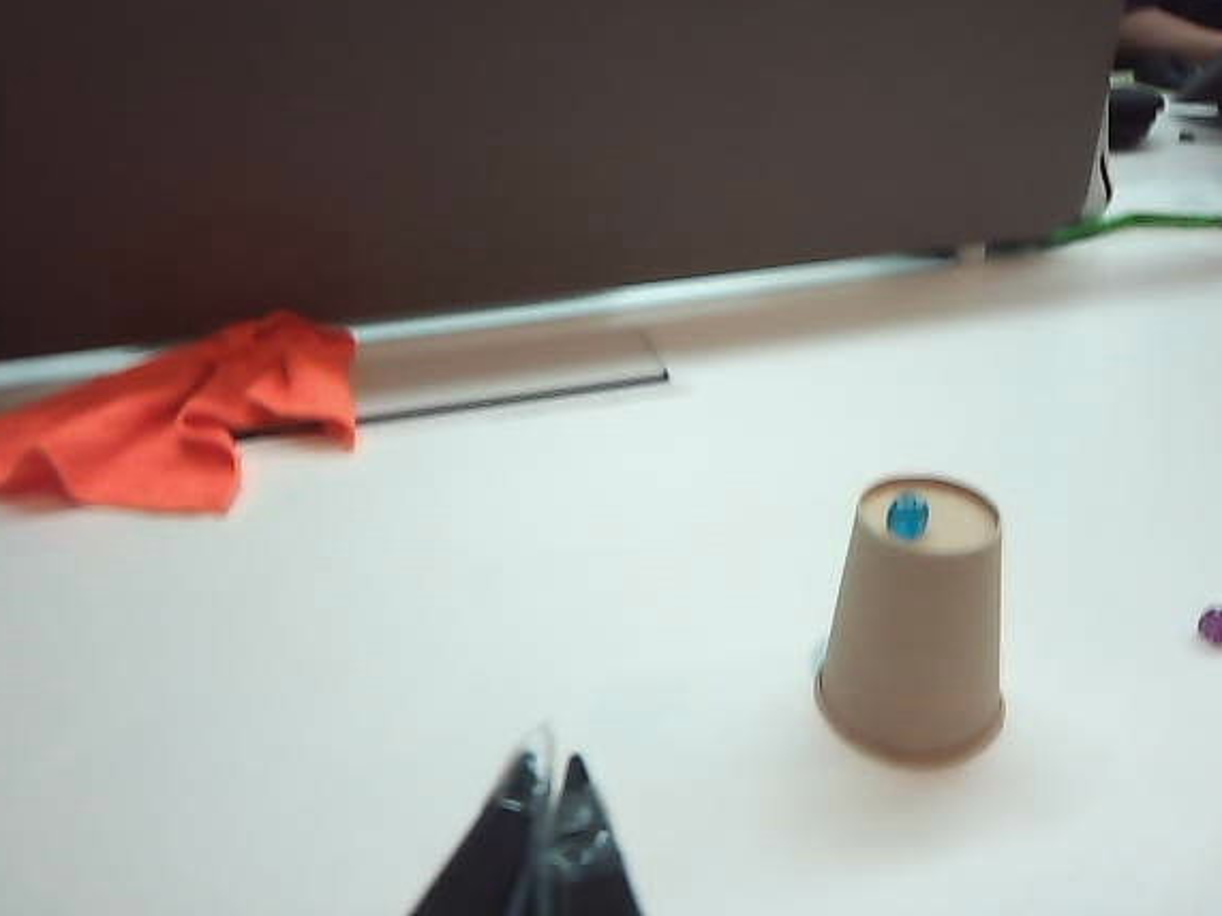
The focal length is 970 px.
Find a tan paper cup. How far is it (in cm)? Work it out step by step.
Pixel: (912, 623)
Edge pixels: (910, 476), (910, 760)
Size in the image = 760 - 476 = 284 px
True size: about 11.0 cm
Distance from the camera = focal length * true size / size in the image = 970 * 11.0 / 284 = 37.6 cm
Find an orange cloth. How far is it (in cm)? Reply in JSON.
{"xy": [163, 414], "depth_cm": 62.2}
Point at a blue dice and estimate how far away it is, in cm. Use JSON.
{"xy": [908, 518], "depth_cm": 36.1}
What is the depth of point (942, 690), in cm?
36.7
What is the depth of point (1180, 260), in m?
0.855
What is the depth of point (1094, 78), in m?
0.792
